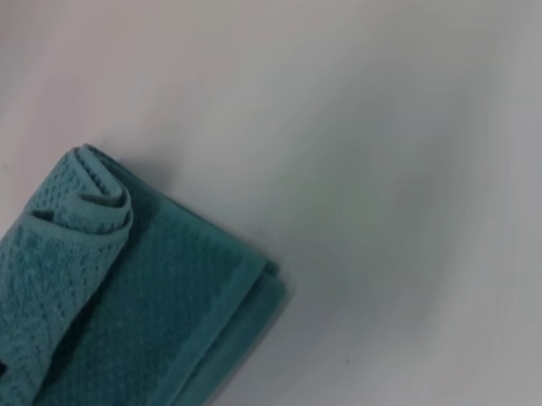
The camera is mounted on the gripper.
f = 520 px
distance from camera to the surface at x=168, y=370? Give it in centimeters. 28.3 cm
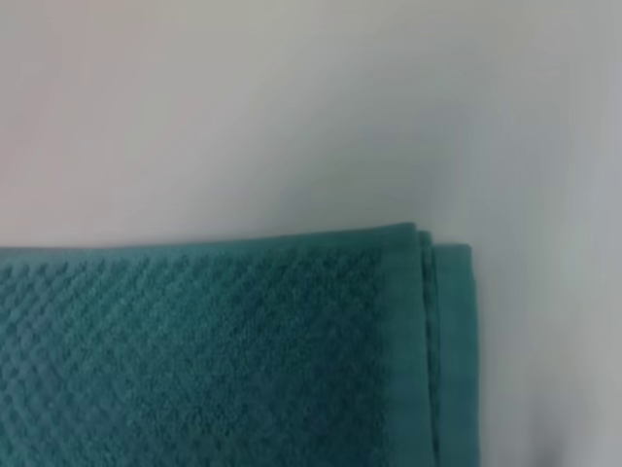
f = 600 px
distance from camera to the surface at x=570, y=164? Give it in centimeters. 23.0 cm
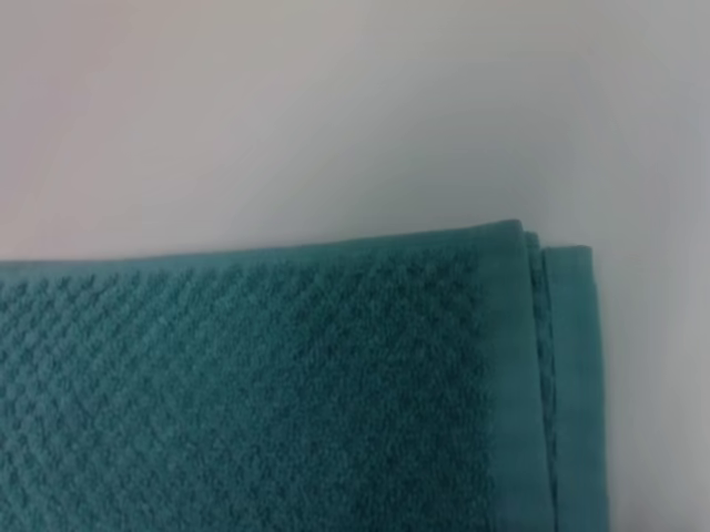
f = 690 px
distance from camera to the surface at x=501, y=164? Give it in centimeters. 21.3 cm
